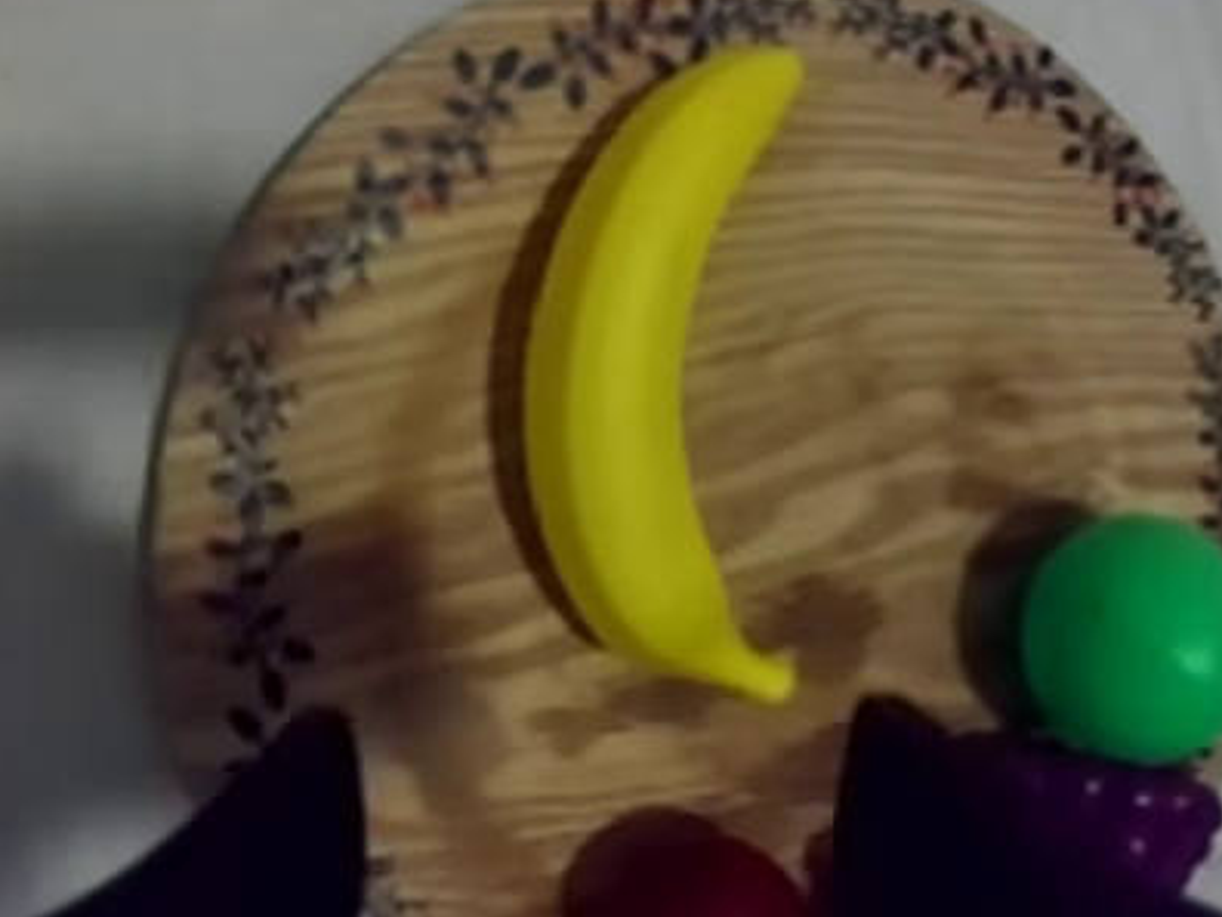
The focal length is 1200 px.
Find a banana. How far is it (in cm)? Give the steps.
Location: (612, 486)
Opposite edges: (656, 669), (665, 86)
Size in pixels = √((665 − 656)² + (669 − 86)²) = 583 px
True size ≈ 13.6 cm
Depth = focal length × true size ÷ size in pixels = 1200 × 13.6 ÷ 583 = 28.0 cm
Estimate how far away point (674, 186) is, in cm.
25.6
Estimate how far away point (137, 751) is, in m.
0.268
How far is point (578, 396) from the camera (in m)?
0.256
